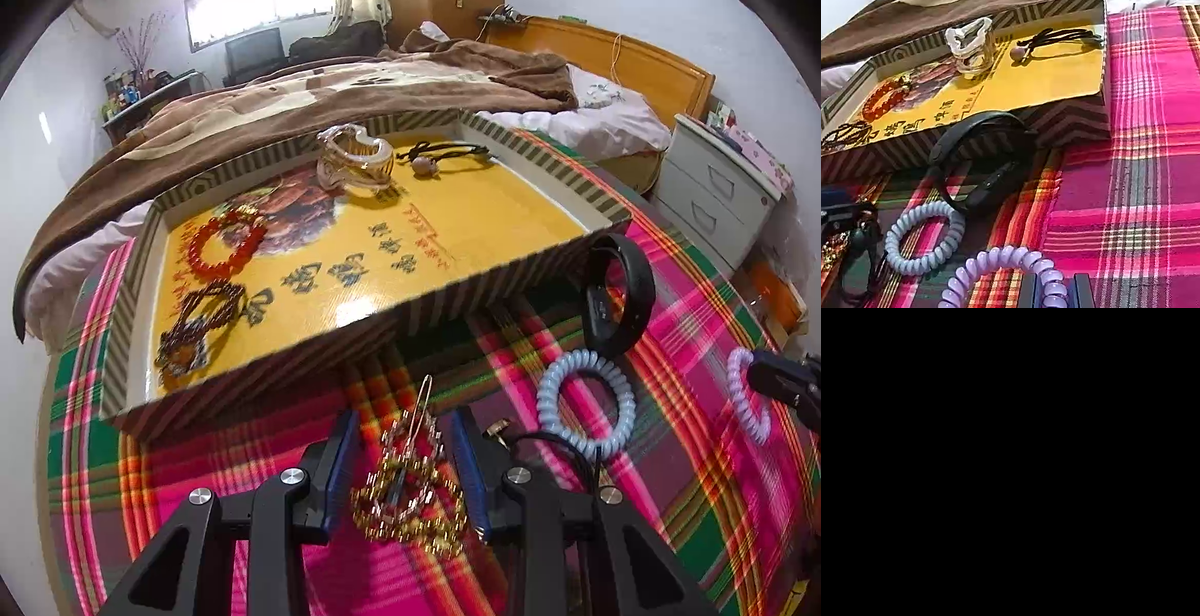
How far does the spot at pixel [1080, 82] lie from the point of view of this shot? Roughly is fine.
29 centimetres
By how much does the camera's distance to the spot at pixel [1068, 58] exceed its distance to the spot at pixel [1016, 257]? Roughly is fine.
19 centimetres
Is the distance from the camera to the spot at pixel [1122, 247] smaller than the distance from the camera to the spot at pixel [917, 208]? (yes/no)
yes
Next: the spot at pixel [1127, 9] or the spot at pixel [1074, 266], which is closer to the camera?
the spot at pixel [1074, 266]
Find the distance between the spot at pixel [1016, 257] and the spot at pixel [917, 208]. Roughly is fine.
11 centimetres
